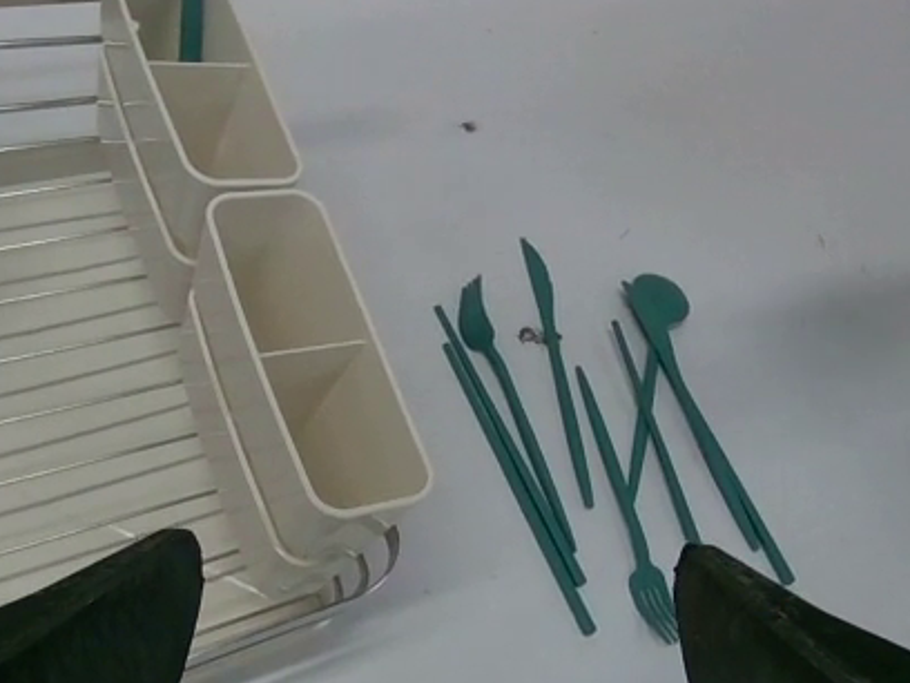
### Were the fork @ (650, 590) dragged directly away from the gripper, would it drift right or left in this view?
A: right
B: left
A

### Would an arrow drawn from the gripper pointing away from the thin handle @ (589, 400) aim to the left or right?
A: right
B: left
B

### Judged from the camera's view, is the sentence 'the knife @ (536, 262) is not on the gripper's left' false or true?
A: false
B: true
B

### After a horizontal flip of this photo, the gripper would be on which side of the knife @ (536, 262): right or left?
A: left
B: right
B

